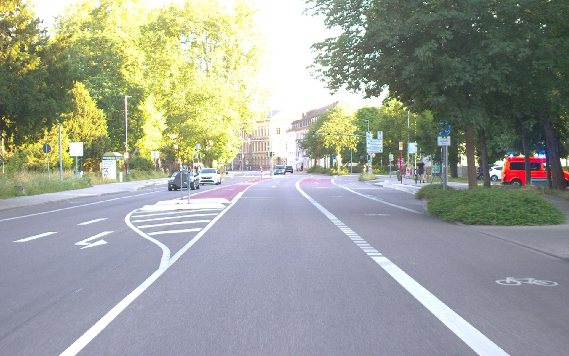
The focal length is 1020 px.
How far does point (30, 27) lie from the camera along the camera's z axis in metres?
45.8

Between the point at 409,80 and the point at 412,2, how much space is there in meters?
4.01

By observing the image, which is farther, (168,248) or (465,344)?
(168,248)

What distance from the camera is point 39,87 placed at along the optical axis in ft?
140

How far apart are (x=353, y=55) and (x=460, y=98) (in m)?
3.43

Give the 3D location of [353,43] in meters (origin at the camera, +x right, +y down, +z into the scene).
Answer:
(2.10, -3.88, 30.23)

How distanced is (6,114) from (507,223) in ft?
94.4

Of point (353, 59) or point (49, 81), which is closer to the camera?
point (353, 59)

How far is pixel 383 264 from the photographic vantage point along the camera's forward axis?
15.6m

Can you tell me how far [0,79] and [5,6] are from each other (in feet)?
13.5

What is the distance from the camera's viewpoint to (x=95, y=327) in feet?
30.8

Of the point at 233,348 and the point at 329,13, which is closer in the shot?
the point at 233,348

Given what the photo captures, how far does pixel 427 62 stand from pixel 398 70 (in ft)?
8.26

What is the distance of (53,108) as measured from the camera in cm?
4379

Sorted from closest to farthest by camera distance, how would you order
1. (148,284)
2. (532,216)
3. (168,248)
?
1. (148,284)
2. (168,248)
3. (532,216)

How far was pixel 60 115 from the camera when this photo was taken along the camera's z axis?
152ft

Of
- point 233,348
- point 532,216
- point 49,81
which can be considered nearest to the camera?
point 233,348

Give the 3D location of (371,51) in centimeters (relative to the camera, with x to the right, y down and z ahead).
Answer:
(292, -403, 3342)

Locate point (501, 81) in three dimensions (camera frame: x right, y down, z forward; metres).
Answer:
(6.14, -2.59, 28.51)

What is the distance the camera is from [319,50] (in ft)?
104

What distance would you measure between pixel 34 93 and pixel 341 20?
16.1 metres

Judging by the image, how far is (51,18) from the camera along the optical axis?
46367 millimetres

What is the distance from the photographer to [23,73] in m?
43.7
